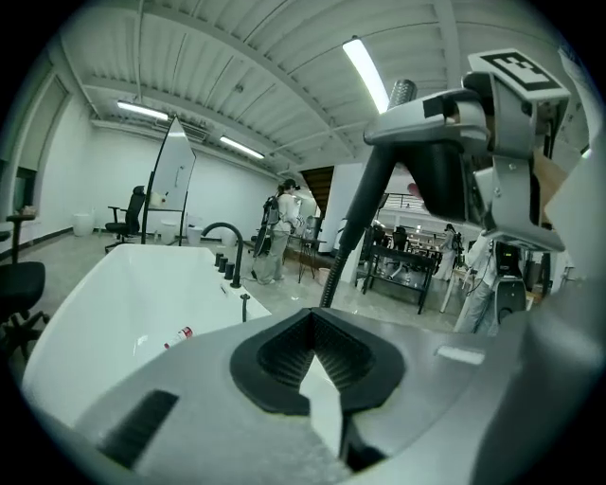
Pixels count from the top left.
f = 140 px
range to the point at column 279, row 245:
201.5 centimeters
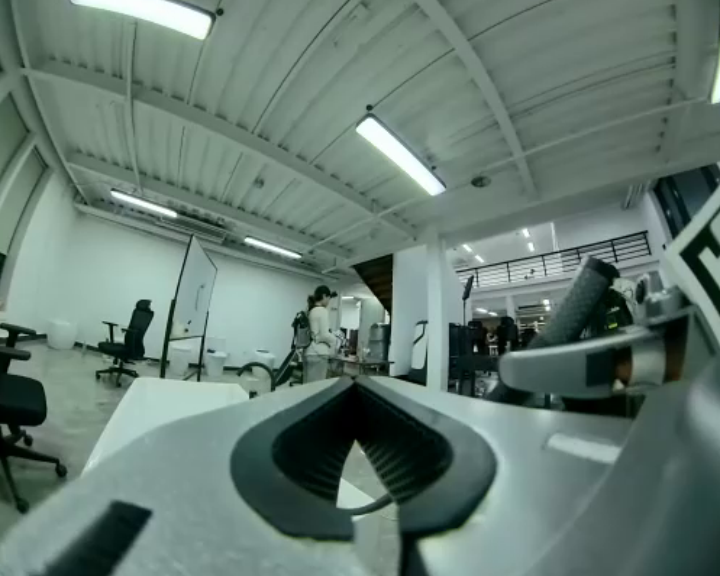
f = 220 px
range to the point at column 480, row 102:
135.1 centimeters
